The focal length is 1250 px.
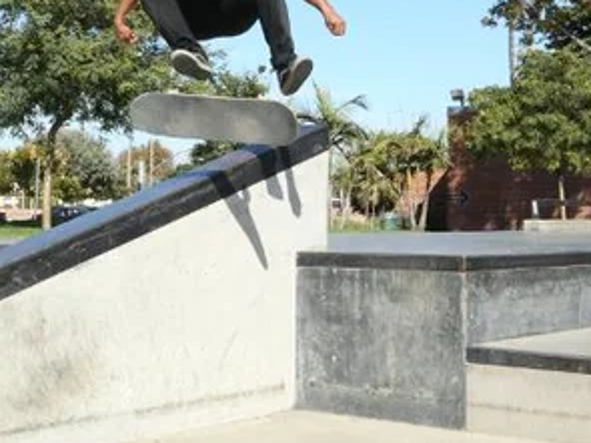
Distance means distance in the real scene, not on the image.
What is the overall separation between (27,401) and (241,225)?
1869 mm

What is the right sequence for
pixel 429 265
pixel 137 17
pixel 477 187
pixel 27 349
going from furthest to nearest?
pixel 477 187 → pixel 137 17 → pixel 429 265 → pixel 27 349

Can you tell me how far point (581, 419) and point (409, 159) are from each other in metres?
38.7

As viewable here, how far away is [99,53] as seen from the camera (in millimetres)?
35165

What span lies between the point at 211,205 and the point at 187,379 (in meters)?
0.98

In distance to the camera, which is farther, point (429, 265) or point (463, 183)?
point (463, 183)

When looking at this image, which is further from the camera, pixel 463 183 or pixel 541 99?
pixel 463 183

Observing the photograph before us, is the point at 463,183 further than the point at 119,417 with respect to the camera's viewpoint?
Yes

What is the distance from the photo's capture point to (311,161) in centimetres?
786

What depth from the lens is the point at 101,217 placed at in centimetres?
651

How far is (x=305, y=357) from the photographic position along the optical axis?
7619mm

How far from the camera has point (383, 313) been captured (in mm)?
7236

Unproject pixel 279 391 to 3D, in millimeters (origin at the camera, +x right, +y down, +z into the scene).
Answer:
(-101, 1019, 7532)

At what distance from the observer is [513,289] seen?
734cm

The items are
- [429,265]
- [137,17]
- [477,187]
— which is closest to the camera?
[429,265]

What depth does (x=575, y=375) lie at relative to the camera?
21.7ft

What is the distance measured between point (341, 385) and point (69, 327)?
1.95 metres

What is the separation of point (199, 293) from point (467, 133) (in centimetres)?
3525

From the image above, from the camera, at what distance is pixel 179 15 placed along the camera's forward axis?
23.9 feet

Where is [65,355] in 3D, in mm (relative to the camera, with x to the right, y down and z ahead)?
(-1145, 668, 6145)

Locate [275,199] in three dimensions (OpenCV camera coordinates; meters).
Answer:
(-0.12, -0.13, 7.54)

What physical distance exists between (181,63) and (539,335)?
105 inches

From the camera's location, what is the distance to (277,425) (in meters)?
7.05
